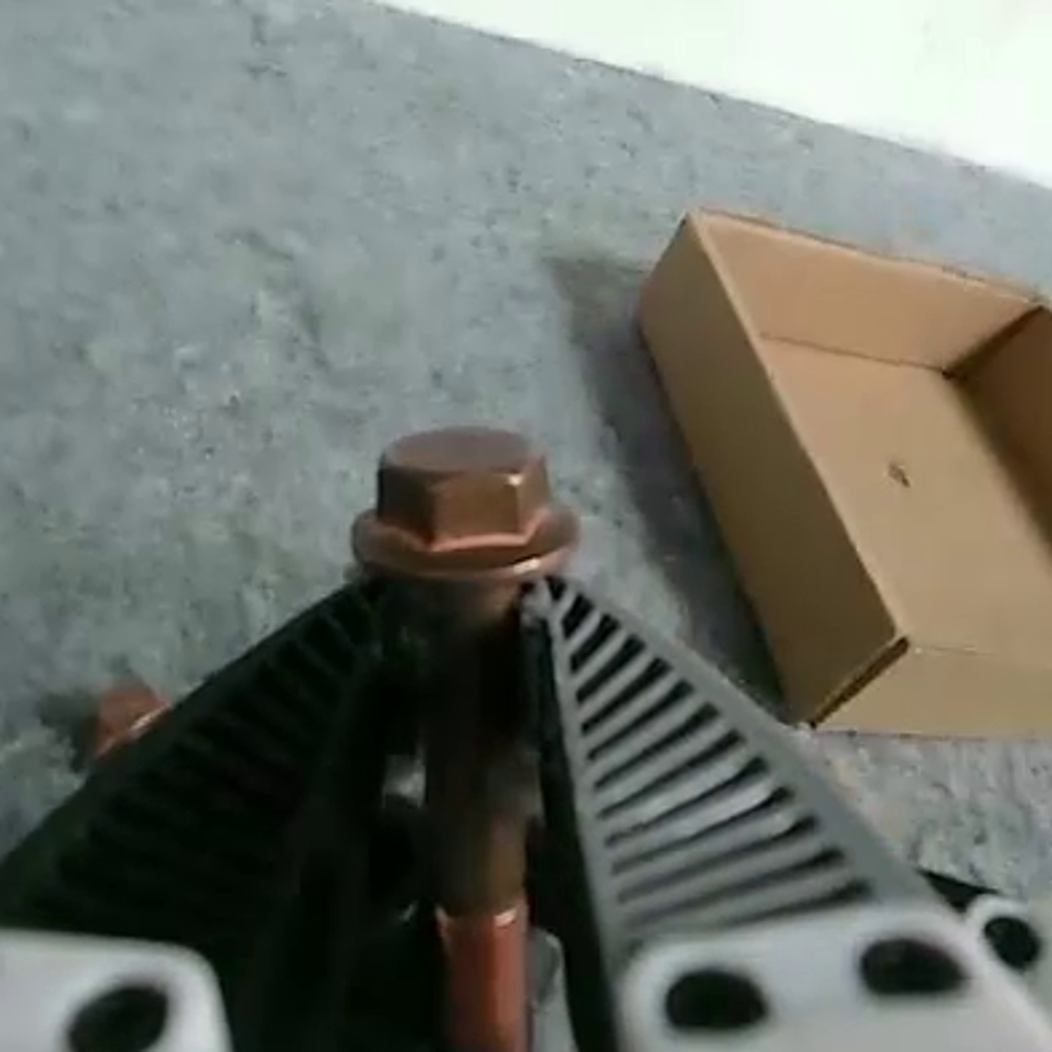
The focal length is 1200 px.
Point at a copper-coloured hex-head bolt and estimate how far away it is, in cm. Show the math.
Location: (467, 515)
Edges: (376, 504), (555, 504)
Apparent size = 555 - 376 = 179 px
Actual size ≈ 1.8 cm
Depth = focal length · actual size / apparent size = 1200 · 1.8 / 179 = 12.1 cm
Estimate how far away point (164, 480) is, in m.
0.261
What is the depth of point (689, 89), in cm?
51.8
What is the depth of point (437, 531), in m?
0.111
